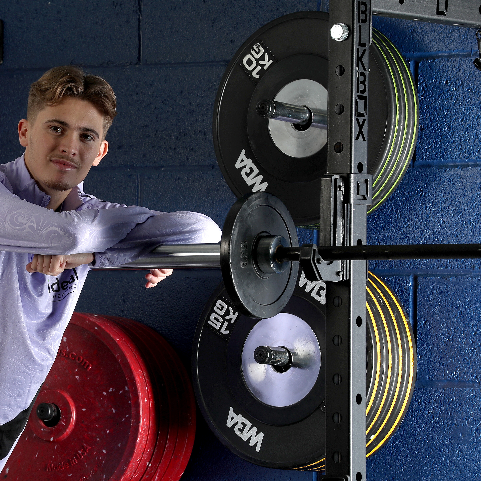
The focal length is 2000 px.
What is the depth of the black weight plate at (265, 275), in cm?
289.3
